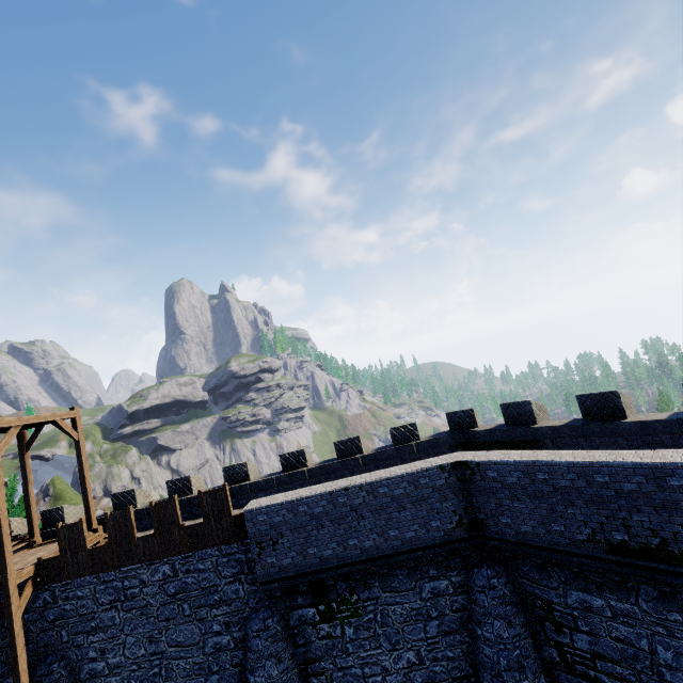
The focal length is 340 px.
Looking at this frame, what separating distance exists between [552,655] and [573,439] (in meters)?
7.03

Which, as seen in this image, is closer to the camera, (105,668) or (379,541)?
(379,541)

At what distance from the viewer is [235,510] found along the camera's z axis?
644 inches

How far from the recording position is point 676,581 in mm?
8273

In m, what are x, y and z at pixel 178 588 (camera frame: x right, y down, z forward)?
(-6.25, 9.48, 13.11)

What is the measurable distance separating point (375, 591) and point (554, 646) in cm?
584

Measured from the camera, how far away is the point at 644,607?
9125 millimetres

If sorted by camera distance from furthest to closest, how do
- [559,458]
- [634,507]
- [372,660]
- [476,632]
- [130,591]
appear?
1. [130,591]
2. [372,660]
3. [476,632]
4. [559,458]
5. [634,507]

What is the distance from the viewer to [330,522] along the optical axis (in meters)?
12.4

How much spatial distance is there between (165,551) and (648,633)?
15.6 meters

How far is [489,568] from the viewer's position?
1191cm

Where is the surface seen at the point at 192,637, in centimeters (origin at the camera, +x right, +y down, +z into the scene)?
(-562, 1119, 1290)

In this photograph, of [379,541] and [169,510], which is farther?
[169,510]

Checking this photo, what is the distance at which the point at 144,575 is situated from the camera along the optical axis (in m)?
13.3

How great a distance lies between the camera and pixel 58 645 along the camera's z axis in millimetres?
13258

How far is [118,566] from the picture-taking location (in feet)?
43.7

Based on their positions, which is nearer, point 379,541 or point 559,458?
point 559,458

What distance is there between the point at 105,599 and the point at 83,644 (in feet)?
5.97

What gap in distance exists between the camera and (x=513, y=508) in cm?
1094

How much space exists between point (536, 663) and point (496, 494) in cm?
521

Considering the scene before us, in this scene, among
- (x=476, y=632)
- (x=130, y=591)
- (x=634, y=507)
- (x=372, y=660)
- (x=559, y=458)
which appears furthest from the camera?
(x=130, y=591)

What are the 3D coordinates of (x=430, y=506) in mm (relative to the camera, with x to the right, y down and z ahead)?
(3180, 5884, 12188)

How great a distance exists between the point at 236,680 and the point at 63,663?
22.1ft
